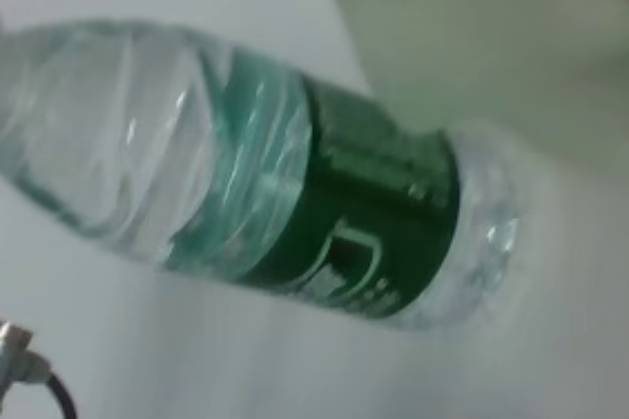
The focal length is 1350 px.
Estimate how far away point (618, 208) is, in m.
0.356
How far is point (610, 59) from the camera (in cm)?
34.5
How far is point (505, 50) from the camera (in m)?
0.353
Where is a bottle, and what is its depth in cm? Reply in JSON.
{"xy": [215, 181], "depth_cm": 32.1}
